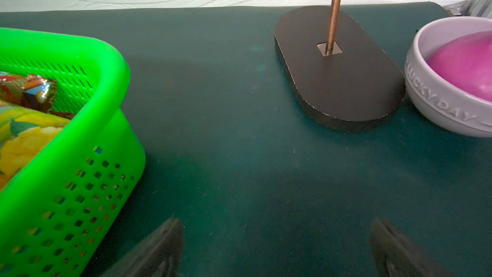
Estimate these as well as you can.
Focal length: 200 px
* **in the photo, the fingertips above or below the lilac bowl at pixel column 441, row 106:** below
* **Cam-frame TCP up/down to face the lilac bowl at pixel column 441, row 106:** up
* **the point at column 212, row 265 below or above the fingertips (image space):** below
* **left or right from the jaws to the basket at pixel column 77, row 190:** left
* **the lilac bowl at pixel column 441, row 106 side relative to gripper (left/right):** right
